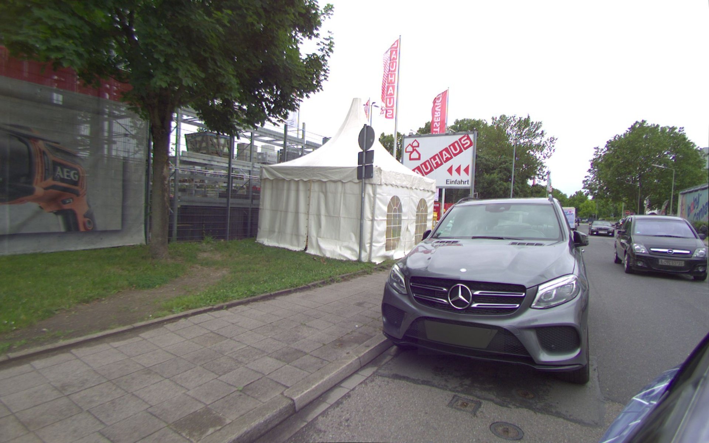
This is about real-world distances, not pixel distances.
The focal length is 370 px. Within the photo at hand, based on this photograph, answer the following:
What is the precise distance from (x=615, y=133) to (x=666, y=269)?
280 feet

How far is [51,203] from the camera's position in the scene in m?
7.54

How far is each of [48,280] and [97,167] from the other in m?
3.76

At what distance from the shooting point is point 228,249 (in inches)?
386

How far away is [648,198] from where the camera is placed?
255 ft

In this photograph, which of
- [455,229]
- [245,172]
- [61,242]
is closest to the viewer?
[455,229]

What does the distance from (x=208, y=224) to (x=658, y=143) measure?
8951 centimetres

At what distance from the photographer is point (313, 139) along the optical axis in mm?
14944

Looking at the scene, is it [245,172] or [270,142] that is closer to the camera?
[245,172]

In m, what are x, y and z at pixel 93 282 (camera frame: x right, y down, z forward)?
(-3.64, 0.90, 5.22)

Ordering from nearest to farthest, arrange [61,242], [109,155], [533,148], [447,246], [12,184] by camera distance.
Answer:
[447,246] → [12,184] → [61,242] → [109,155] → [533,148]

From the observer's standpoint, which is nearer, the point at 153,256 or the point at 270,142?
the point at 153,256

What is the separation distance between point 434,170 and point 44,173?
1710 centimetres

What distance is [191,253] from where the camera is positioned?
8.63m

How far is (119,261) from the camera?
6602mm

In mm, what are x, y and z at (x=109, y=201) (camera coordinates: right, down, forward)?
(-5573, -360, 8486)

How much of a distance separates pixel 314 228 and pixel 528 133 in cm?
6409

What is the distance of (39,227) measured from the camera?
7.43 metres

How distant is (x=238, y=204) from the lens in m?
12.1

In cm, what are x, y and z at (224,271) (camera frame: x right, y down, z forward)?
(-245, 102, 714)

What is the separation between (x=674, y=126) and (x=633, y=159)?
11756 millimetres

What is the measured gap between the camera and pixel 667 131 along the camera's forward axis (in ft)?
244

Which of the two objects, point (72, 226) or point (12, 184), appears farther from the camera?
point (72, 226)
